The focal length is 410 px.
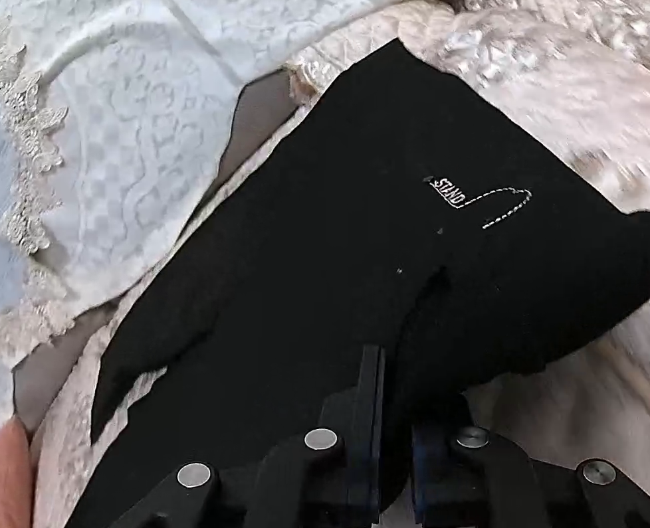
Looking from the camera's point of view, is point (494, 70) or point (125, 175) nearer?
point (494, 70)

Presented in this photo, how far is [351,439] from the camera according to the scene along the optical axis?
0.08 metres

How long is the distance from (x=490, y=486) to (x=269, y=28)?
0.48m

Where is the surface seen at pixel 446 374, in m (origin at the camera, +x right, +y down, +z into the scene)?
(0.033, 0.031, 0.107)

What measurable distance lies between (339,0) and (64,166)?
0.44 metres

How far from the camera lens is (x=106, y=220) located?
539 millimetres

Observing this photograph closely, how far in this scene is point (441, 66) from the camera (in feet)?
0.98

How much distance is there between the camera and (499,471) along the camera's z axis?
6.4 cm

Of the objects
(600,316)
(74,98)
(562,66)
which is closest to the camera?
(600,316)

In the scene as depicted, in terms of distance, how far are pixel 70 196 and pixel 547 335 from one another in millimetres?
626

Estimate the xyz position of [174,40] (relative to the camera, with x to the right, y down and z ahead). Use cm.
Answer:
(-19.4, -26.7, 42.2)

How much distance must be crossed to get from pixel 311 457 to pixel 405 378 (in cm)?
4.2

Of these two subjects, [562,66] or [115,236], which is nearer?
[562,66]

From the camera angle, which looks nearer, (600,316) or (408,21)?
(600,316)

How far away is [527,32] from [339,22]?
225mm

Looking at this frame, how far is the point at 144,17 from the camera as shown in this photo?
0.41 m

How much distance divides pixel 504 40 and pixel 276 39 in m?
0.26

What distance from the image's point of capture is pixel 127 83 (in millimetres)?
450

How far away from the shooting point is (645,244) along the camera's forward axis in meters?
0.09

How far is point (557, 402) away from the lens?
0.13 metres

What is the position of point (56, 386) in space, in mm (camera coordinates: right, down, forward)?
(-592, 261, 718)

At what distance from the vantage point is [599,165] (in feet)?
0.51

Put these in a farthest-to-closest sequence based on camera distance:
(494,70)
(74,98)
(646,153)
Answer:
(74,98)
(494,70)
(646,153)
